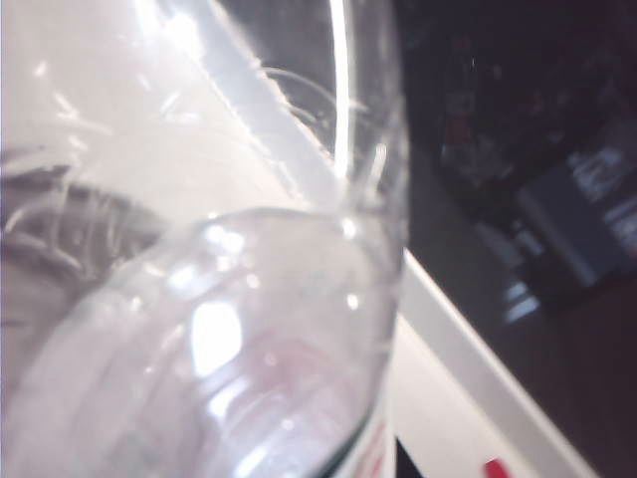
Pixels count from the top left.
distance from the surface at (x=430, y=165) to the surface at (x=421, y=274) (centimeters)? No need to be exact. Approximately 12 cm.
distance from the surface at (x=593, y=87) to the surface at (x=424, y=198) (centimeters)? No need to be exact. Approximately 18 cm.
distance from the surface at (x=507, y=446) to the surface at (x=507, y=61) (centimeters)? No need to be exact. Approximately 43 cm.
